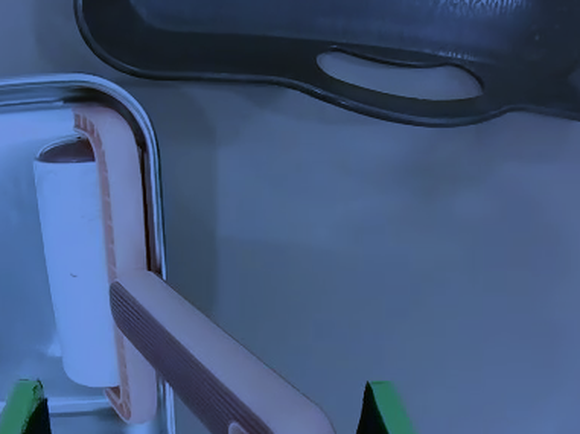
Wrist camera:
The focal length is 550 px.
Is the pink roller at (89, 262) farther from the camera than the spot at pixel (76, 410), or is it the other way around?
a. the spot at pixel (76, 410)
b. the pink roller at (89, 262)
a. the spot at pixel (76, 410)
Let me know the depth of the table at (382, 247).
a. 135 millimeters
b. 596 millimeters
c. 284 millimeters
c. 284 millimeters
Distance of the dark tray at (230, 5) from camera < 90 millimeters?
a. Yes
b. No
b. No
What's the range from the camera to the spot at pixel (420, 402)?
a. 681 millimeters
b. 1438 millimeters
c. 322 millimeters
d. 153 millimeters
c. 322 millimeters
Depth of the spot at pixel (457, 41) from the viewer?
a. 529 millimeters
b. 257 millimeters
b. 257 millimeters
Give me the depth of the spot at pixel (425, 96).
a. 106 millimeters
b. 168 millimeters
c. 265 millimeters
c. 265 millimeters
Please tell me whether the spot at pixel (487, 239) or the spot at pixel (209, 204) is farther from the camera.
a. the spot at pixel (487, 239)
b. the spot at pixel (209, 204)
a. the spot at pixel (487, 239)
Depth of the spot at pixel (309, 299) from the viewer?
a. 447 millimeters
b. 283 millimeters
b. 283 millimeters
